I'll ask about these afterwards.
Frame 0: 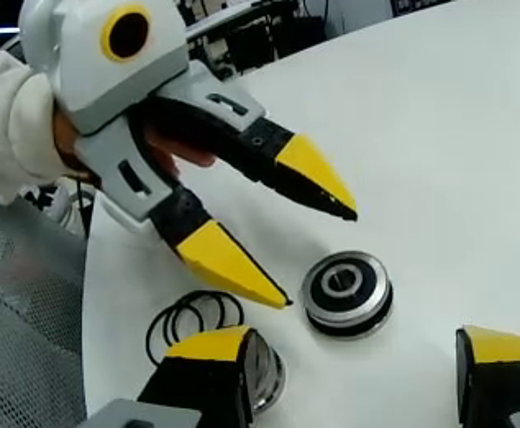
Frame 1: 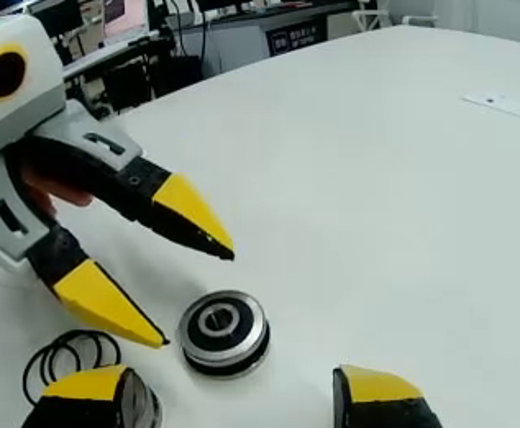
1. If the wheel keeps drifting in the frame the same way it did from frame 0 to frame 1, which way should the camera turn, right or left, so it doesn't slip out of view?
Left
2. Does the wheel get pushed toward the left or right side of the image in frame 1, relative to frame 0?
Left
